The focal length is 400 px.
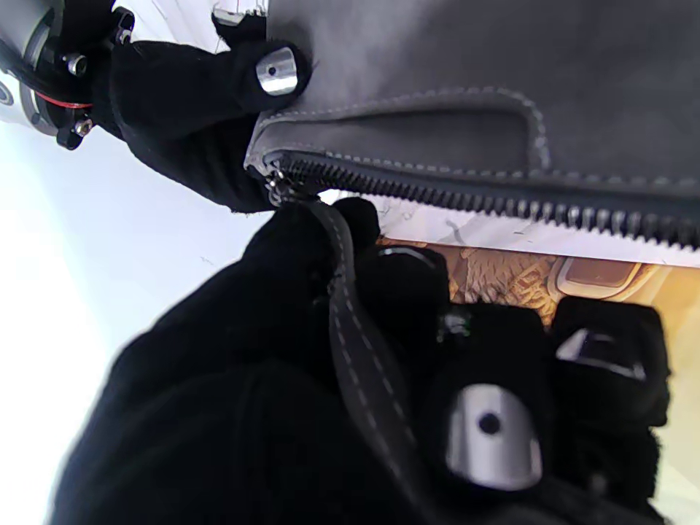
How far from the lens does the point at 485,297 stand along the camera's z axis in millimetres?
659

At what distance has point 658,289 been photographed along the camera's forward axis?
1.492ft

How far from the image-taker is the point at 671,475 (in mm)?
347

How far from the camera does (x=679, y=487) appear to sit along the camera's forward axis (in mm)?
337

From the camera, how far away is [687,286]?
433 millimetres

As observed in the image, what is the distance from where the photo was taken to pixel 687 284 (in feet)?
1.426

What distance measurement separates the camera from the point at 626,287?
486mm

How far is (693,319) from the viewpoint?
40.9 centimetres

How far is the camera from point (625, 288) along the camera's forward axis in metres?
0.485
